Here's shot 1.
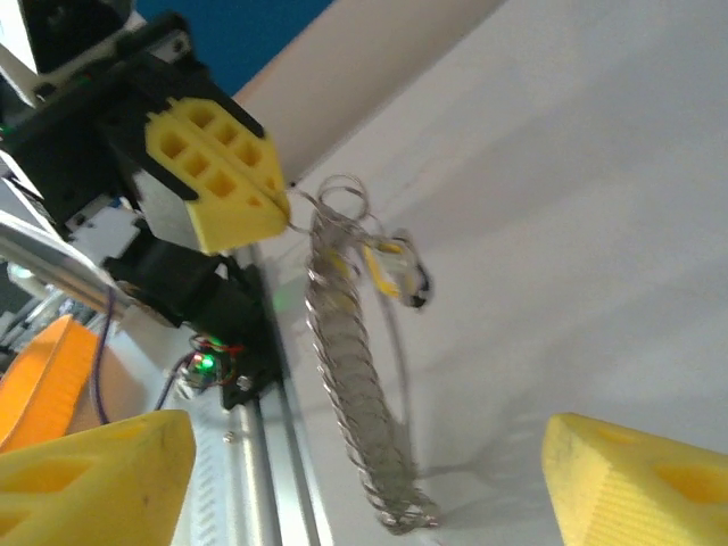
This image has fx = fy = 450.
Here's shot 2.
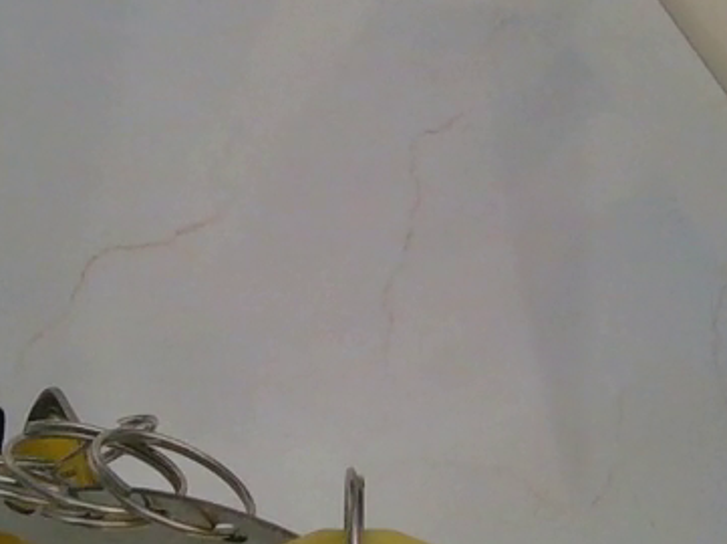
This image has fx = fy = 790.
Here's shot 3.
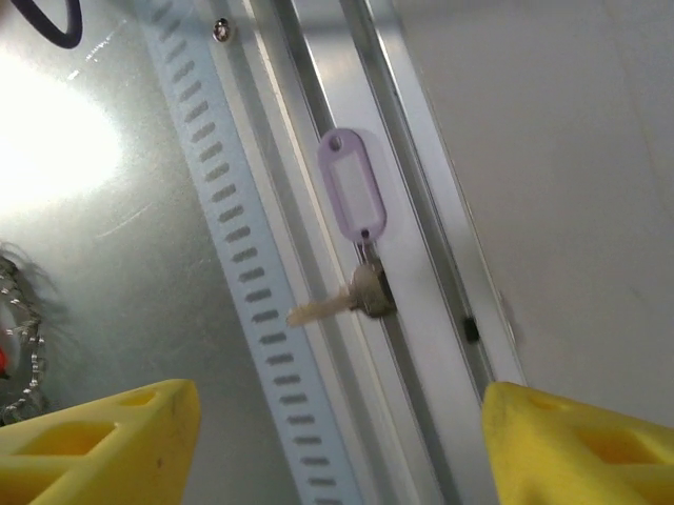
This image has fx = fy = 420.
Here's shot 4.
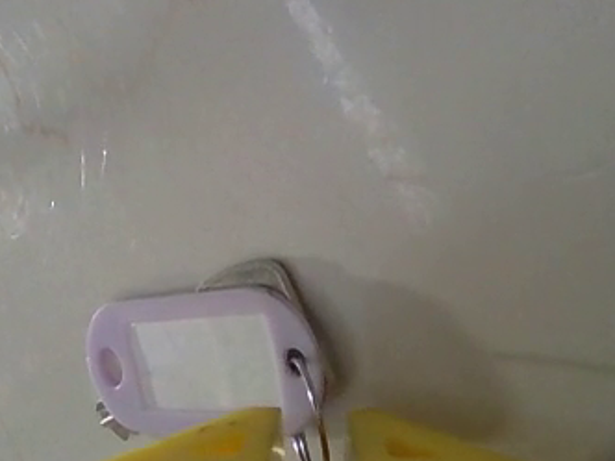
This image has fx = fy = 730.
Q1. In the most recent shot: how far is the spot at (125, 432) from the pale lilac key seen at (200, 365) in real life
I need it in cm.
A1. Estimated: 2.5cm.

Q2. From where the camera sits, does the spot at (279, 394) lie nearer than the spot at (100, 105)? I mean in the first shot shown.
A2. no

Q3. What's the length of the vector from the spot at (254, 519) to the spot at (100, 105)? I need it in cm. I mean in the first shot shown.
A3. 29.6cm

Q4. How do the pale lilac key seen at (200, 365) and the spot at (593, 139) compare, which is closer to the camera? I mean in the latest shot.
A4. The spot at (593, 139) is closer to the camera.

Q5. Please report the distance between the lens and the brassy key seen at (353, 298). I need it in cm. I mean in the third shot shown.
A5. Depth: 17.7cm.

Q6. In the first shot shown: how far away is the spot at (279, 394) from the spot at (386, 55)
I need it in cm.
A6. About 54.8cm, straight-line.

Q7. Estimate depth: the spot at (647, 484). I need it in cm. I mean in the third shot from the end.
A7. Looks like 46.3cm.

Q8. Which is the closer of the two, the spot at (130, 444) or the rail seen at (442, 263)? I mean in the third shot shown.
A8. The spot at (130, 444) is nearer.

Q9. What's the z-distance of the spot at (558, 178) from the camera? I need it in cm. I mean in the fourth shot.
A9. I'd say 8.0cm.

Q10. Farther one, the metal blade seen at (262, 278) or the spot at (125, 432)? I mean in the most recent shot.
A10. The spot at (125, 432) sits farther back.

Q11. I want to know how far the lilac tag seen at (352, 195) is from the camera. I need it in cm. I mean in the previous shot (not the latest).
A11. 17.0cm from the camera.

